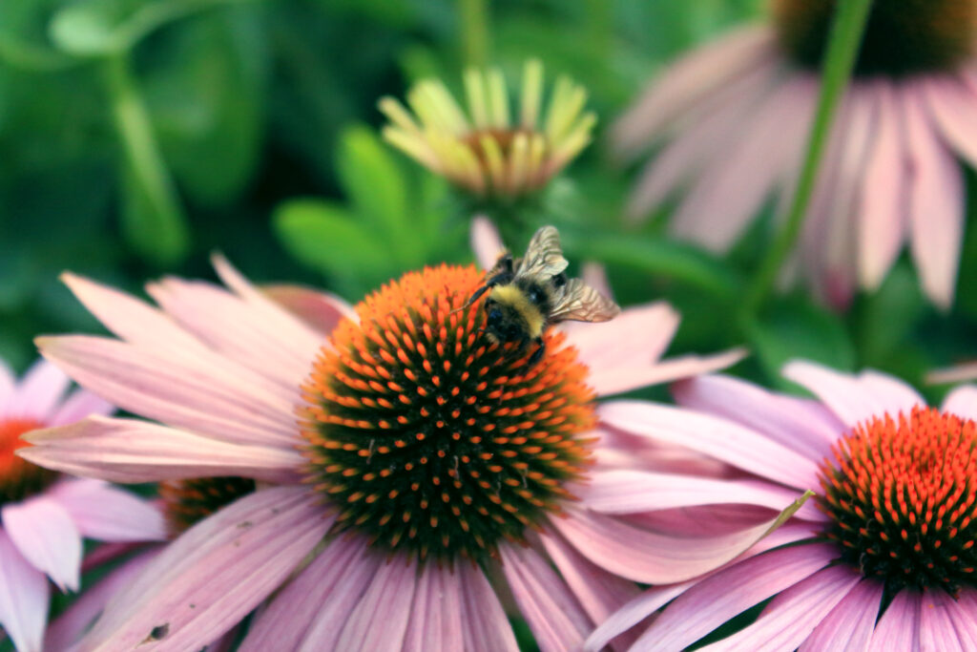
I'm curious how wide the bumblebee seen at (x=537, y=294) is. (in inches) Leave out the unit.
0.7
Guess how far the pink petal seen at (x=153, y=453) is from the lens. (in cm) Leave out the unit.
15.3
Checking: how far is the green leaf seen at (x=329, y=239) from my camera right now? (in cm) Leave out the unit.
22.2
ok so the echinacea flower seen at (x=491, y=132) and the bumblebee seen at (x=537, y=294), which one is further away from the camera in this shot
echinacea flower
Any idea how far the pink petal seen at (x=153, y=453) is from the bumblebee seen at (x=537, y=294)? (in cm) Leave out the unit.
4.8
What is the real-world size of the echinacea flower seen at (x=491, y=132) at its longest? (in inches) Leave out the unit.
1.2
